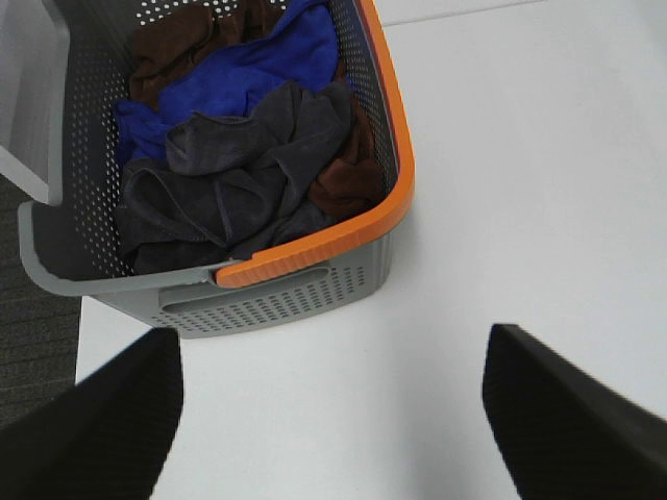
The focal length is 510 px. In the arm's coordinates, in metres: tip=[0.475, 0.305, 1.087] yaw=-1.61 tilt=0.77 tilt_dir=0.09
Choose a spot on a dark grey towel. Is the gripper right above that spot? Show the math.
Dark grey towel: pixel (229, 177)
Spot straight below the gripper: (371, 424)
Error right in the picture ≈ -0.121 m
Error up in the picture ≈ 0.204 m
Picture right, in the arm's axes = (cos(yaw), sin(yaw)) = (cos(-1.61), sin(-1.61)) = (-0.039, -0.999)
Picture up, in the arm's axes = (-sin(yaw), cos(yaw)) = (0.999, -0.039)
Move = error right · picture right + error up · picture up = -0.121 · (-0.039, -0.999) + 0.204 · (0.999, -0.039) = (0.209, 0.113) m
Goal = tip + move = (0.475, 0.305) + (0.209, 0.113) = (0.684, 0.418) m
Length of the move = √(0.209² + 0.113²) = 0.238 m
Lined up (within 0.02 m)? 0.238 ≥ 0.02, so no
